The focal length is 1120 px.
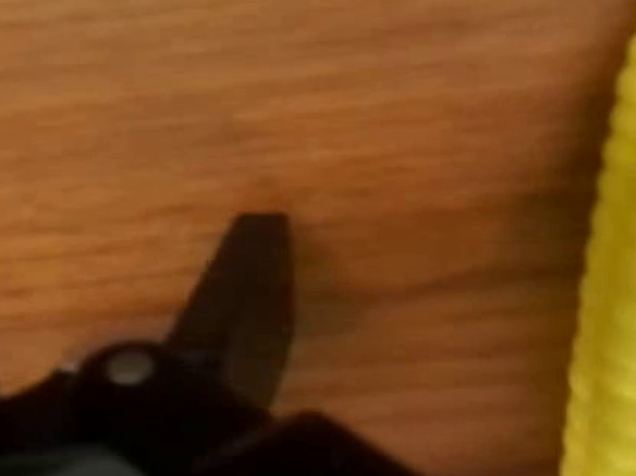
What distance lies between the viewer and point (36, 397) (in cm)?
12.2

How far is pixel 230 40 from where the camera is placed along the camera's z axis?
15.6 cm

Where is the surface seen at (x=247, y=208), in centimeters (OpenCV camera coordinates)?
(-1.0, -0.4, 16.2)

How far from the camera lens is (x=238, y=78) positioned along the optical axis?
0.16m

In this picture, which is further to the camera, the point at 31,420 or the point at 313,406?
the point at 313,406

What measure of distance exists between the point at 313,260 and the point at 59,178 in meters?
0.04

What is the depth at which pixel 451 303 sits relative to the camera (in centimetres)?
15.9

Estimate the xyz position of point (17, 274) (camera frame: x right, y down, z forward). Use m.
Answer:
(-0.044, 0.005, 0.169)

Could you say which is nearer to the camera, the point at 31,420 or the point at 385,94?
the point at 31,420

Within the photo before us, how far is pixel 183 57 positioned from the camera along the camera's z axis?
158 mm

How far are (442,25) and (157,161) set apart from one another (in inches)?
1.78

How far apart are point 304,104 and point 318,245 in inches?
0.80

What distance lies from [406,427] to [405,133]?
43 mm

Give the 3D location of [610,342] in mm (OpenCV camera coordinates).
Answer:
(34, 12, 131)

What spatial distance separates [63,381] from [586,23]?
0.08 m

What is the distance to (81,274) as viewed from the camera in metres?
0.17

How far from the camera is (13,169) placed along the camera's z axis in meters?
0.17

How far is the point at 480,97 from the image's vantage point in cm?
15.2

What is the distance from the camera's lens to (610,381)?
0.13m

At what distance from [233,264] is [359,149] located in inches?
1.05
